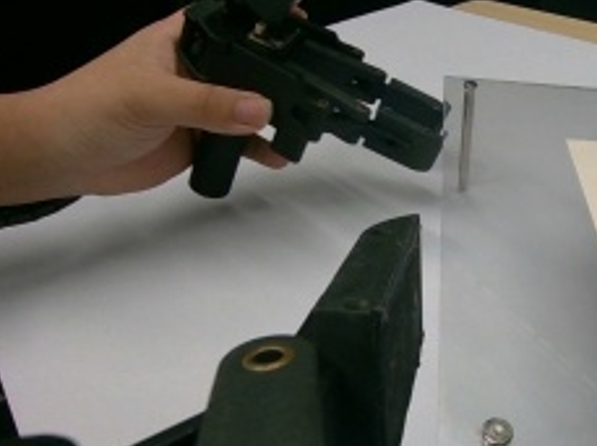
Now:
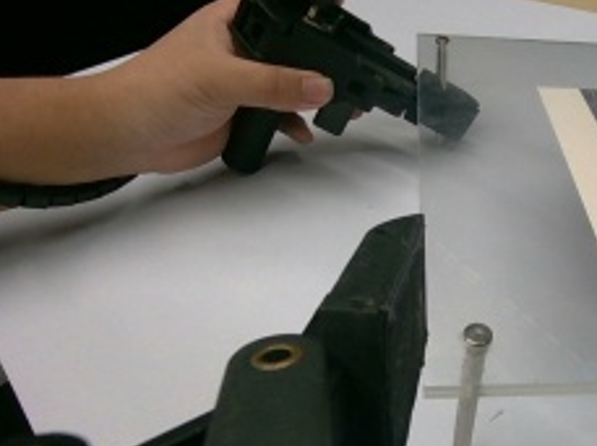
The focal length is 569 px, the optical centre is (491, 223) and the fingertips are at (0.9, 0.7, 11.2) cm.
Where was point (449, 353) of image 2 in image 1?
out of view
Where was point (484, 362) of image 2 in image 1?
out of view
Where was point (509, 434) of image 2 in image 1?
out of view
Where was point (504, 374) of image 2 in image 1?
out of view
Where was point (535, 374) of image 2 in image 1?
out of view
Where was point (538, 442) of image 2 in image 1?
out of view
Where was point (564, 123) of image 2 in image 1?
[593, 182]
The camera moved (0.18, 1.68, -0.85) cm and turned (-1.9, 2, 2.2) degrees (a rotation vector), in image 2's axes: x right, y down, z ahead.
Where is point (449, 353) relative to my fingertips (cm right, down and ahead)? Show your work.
Same point in image 1: out of view, so can't triangulate
Depth ≈ 14.3 cm
Right of the camera = (x - centre x) * depth / focal length = (449 - 491) * 14.3 / 569 = -1.1 cm
Down from the camera = (y - centre y) * depth / focal length = (353 - 223) * 14.3 / 569 = 3.3 cm
From the fingertips = (right, down, depth) - fingertips = (-1.1, 3.3, 14.3) - (0.9, 0.7, 11.2) = (-2.0, 2.6, 3.1) cm
Is that point where the fingertips would close? no
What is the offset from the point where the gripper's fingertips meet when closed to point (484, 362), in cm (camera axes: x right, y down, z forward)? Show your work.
Same point in image 1: out of view, so can't triangulate
Depth ≈ 14.2 cm
Right of the camera = (x - centre x) * depth / focal length = (484 - 491) * 14.2 / 569 = -0.2 cm
Down from the camera = (y - centre y) * depth / focal length = (362 - 223) * 14.2 / 569 = 3.5 cm
From the fingertips = (right, down, depth) - fingertips = (-0.2, 3.5, 14.2) - (0.9, 0.7, 11.2) = (-1.1, 2.8, 3.0) cm
Is that point where the fingertips would close? no
